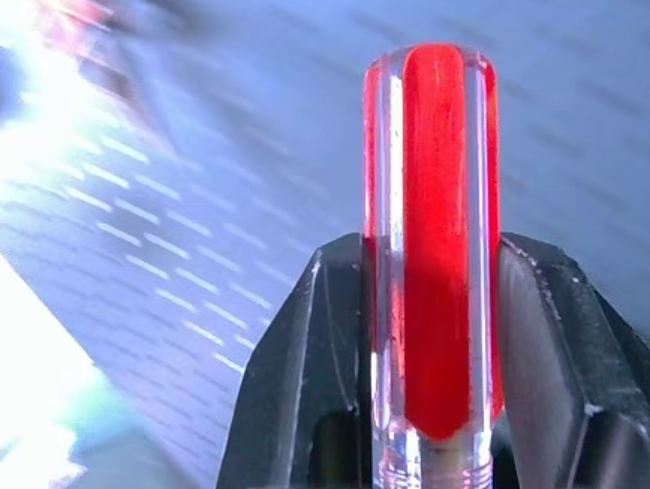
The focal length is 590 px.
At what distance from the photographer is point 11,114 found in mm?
327

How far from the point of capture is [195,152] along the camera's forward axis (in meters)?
0.282

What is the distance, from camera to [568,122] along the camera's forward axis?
0.654ft

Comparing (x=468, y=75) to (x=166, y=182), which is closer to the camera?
(x=468, y=75)

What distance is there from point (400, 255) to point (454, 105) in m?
0.026

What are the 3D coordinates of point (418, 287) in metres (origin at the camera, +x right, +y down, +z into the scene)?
(0.015, 0.007, 0.095)

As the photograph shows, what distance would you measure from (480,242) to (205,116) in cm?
19.8

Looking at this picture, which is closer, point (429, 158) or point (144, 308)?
point (429, 158)

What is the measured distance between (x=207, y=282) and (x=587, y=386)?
281 millimetres

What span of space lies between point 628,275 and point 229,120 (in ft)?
0.587

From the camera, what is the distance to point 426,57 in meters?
0.095

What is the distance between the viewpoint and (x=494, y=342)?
0.096 metres

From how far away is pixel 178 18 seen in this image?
0.804ft

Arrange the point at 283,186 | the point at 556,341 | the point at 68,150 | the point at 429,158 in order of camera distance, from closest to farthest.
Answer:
the point at 556,341, the point at 429,158, the point at 283,186, the point at 68,150

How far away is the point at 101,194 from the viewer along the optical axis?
330mm

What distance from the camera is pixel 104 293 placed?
38.2cm

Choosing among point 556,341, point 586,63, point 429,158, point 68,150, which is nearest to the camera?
point 556,341

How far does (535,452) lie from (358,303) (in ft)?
0.096

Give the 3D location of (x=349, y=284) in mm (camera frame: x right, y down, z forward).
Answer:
(4, 6, 87)

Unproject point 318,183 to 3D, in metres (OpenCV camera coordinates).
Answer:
(-0.003, -0.027, 0.260)

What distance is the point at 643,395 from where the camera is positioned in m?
0.063

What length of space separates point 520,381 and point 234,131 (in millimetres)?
208

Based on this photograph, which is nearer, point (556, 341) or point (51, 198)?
point (556, 341)
